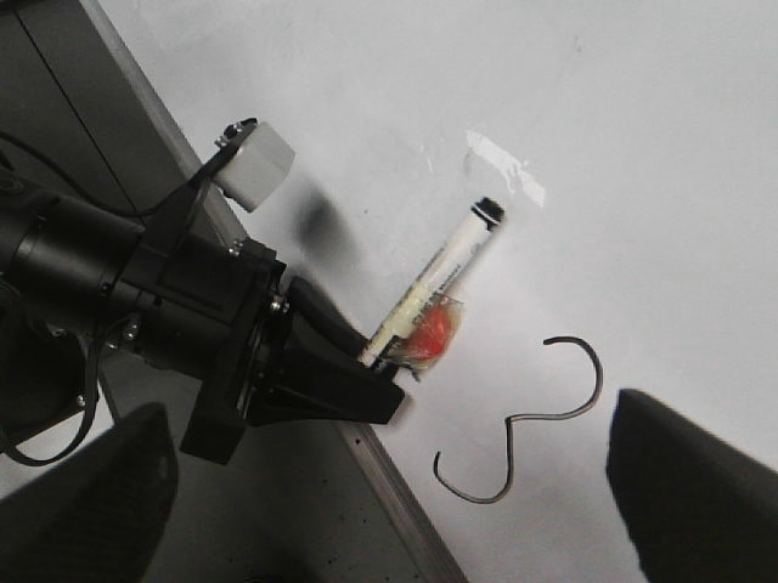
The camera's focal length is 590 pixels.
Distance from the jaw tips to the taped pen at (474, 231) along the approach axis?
18.1 centimetres.
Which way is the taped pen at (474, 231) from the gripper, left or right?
Right.
